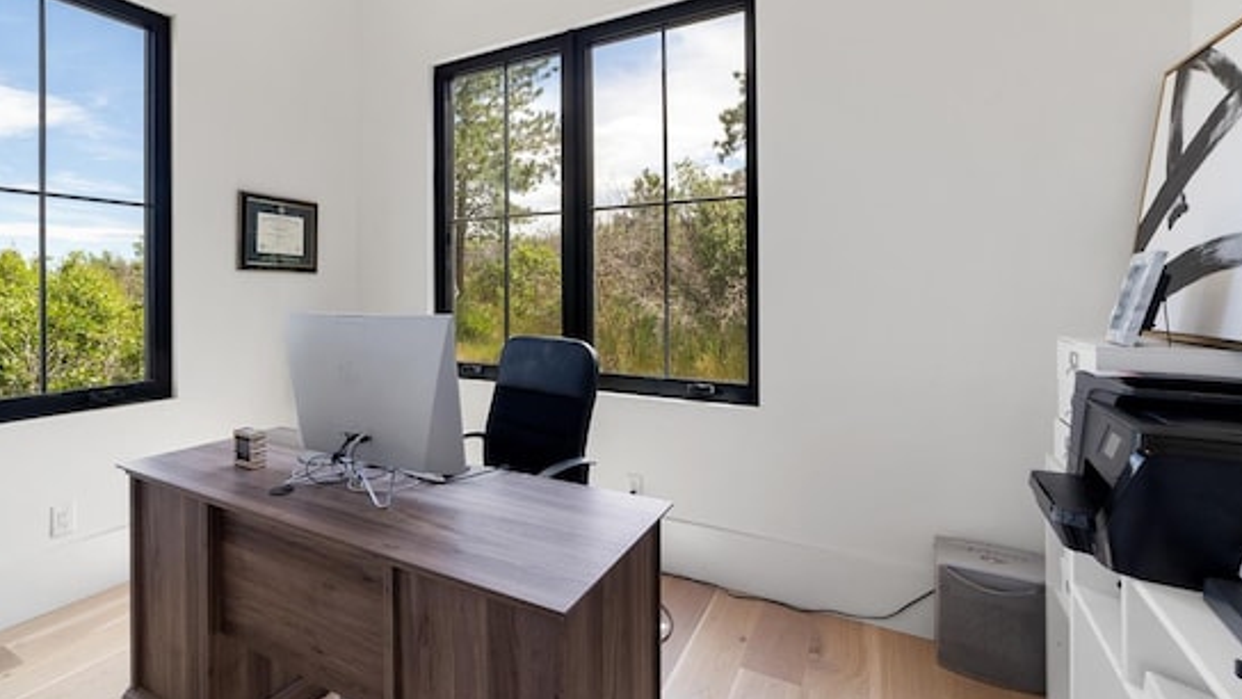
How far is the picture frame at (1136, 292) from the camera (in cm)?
148.8
